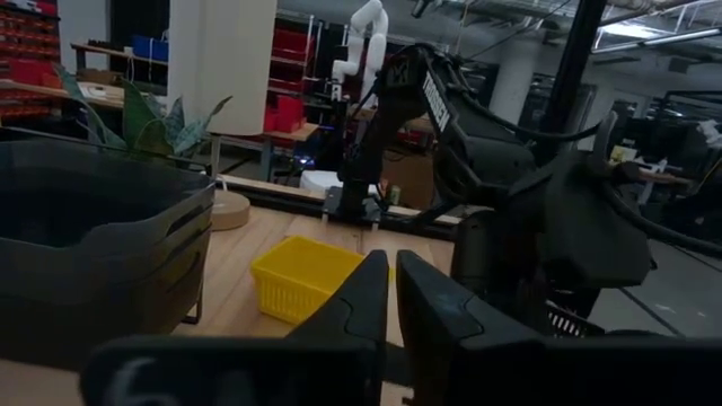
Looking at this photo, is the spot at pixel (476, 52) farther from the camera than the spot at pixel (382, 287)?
Yes
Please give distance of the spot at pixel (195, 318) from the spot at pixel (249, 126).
Roughly 346 millimetres
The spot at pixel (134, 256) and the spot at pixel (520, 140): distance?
Roughly 329 millimetres
